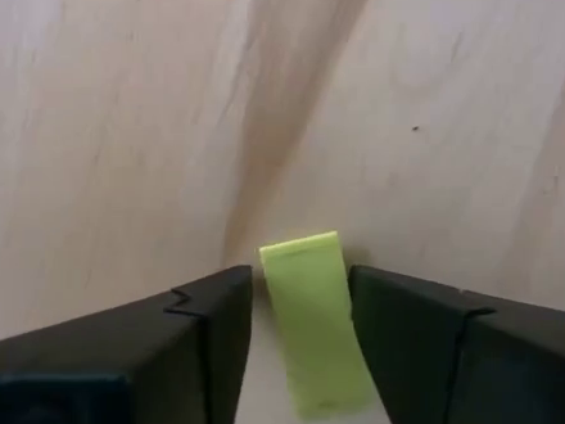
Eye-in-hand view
estimated 3D distance, point (68,296) to point (552,21):
152 mm
depth at point (81,95):
111 mm
point (109,264) depth (from camera):
116 mm
